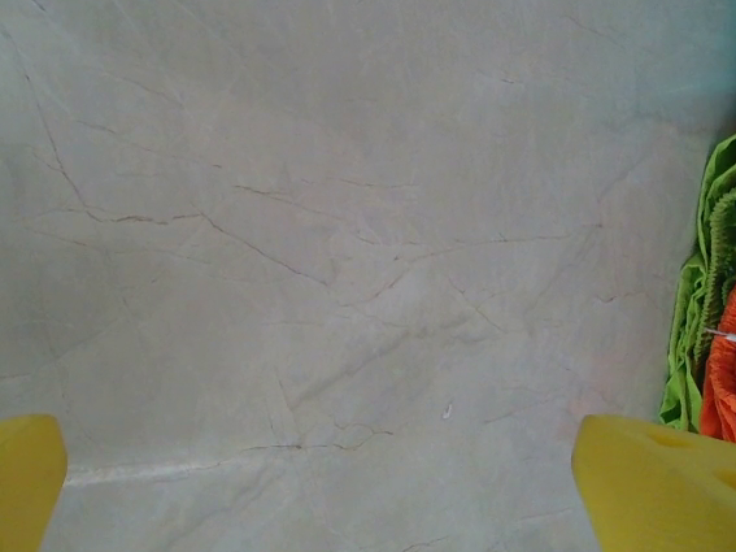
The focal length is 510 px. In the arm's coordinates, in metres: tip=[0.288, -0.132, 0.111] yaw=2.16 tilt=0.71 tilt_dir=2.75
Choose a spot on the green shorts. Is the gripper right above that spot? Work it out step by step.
Green shorts: at (700, 274)
Going straight down, the gripper lands at: (153, 337)
Gap right in the image ~ 0.420 m
Gap up in the image ~ -0.011 m (measured parallel to the ground, though from here the point appears above the landing spot)
Image right, in the arm's axes = (cos(yaw), sin(yaw)) = (cos(2.16), sin(2.16)) = (-0.556, 0.831)
Image up, in the arm's axes = (-sin(yaw), cos(yaw)) = (-0.831, -0.556)
Move = gap right * image right + gap up * image up = 0.420 * (-0.556, 0.831) + (-0.011) * (-0.831, -0.556) = (-0.224, 0.355) m
New position = tip + move = (0.288, -0.132) + (-0.224, 0.355) = (0.064, 0.223) m
Distance to move = sqrt((-0.224)**2 + 0.355**2) = 0.420 m
Lined up (within 0.02 m)? 0.420 >= 0.02, so no
